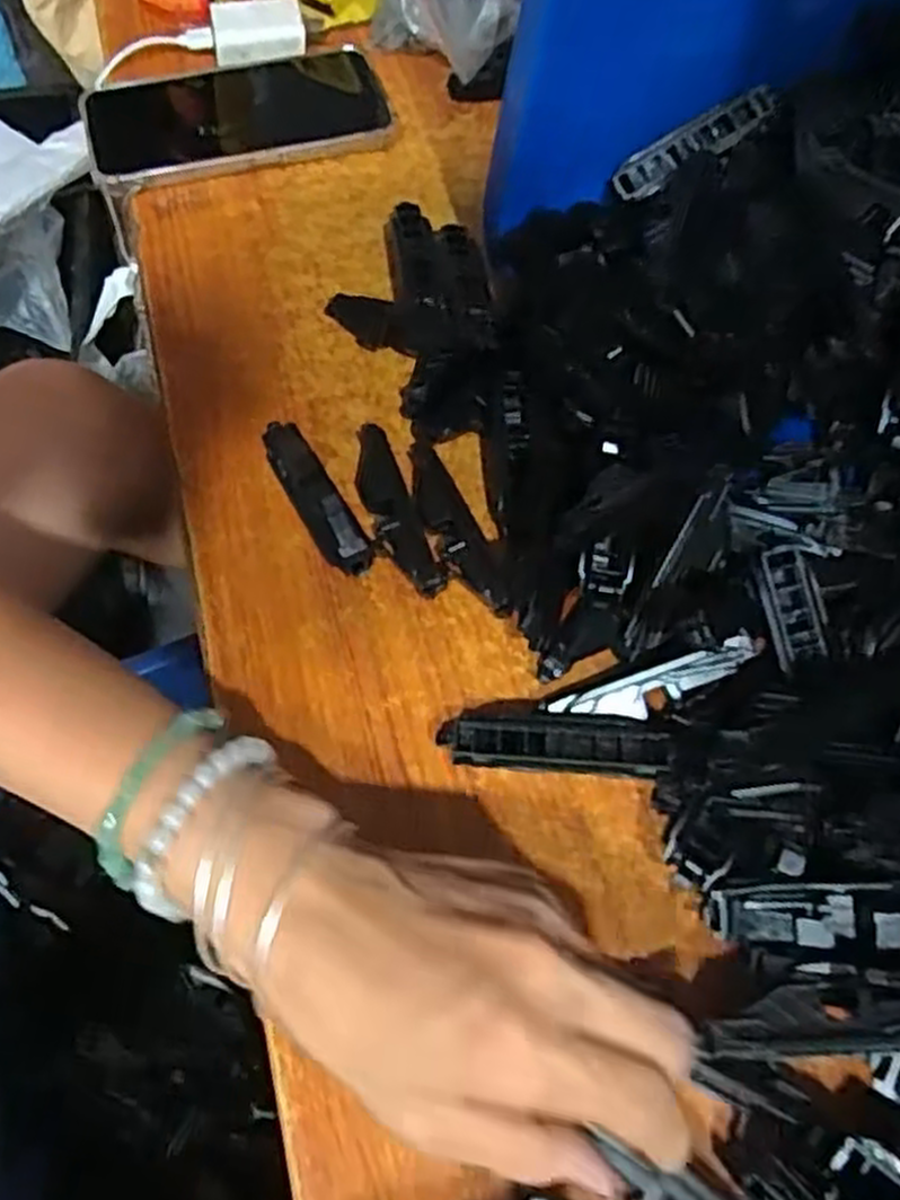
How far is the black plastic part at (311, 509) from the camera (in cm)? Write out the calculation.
Endpoints: (267, 426), (363, 574)
Real size ≈ 7.4 cm
Apparent size = √((363 − 267)² + (574 − 426)²) = 176 px
Focal length ≈ 900 px
Distance = focal length × real size / apparent size = 900 × 7.4 / 176 = 37.8 cm
